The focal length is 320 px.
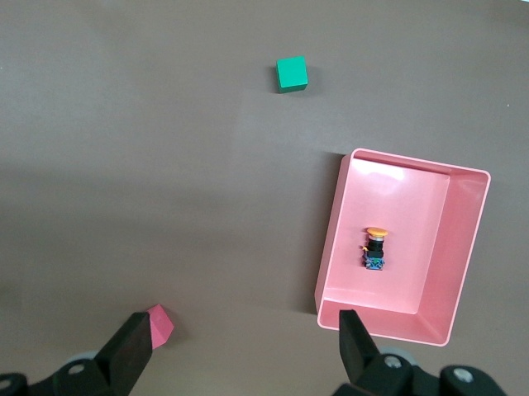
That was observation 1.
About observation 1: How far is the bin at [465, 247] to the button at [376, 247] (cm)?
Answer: 15.1
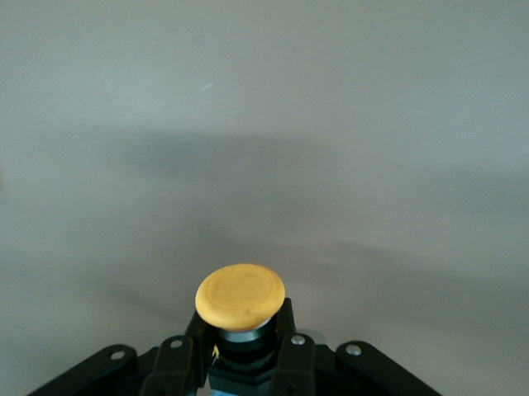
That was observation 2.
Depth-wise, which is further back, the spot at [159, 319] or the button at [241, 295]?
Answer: spot at [159, 319]
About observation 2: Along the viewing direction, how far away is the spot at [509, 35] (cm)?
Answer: 19.0
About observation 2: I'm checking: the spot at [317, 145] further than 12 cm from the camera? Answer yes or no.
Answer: yes
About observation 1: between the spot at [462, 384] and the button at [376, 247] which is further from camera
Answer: button at [376, 247]
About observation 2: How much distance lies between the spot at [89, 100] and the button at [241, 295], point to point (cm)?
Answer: 21.3
